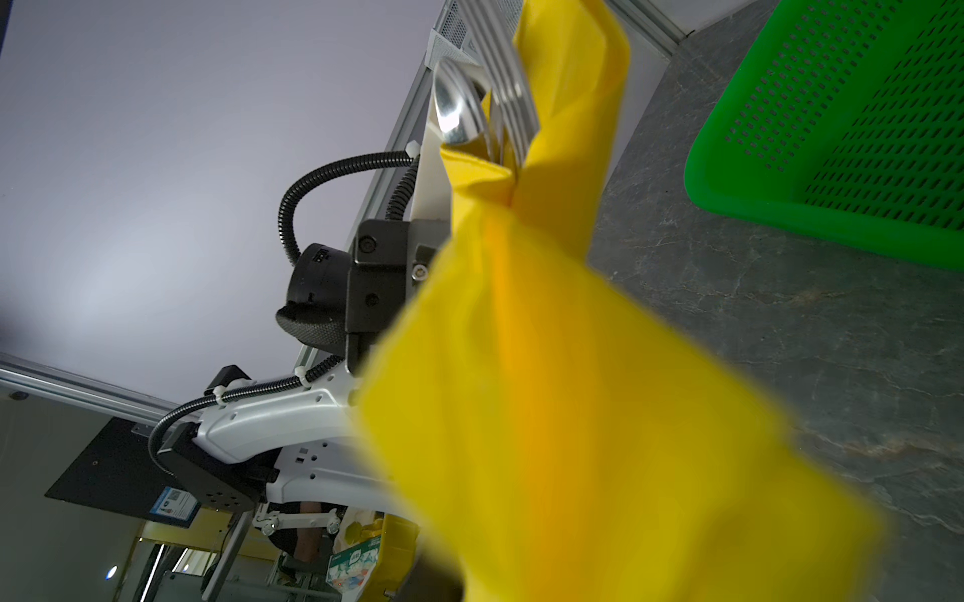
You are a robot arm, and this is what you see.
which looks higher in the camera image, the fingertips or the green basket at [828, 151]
the green basket at [828, 151]
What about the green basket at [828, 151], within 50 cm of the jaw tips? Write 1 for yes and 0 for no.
1
